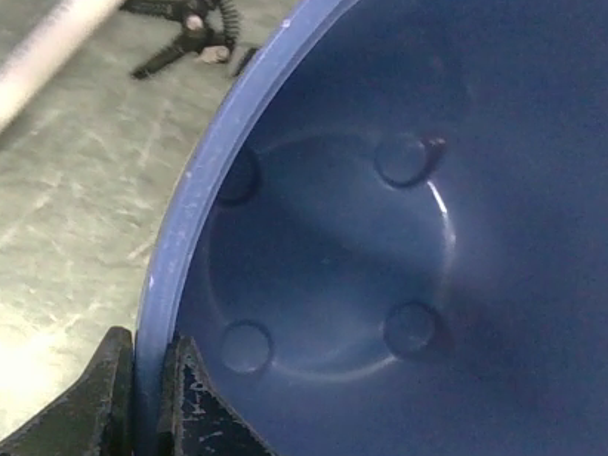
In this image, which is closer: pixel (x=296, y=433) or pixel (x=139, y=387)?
Should be pixel (x=139, y=387).
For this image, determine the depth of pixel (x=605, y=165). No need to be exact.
Around 21 cm.
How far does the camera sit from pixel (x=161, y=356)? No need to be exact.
It's 11 cm away.
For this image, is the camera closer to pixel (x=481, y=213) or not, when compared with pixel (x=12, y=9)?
Yes.
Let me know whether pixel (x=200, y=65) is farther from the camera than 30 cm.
Yes.
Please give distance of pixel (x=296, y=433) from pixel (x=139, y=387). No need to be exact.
About 10 cm apart.
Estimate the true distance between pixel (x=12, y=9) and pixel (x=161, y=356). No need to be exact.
It's about 33 cm.
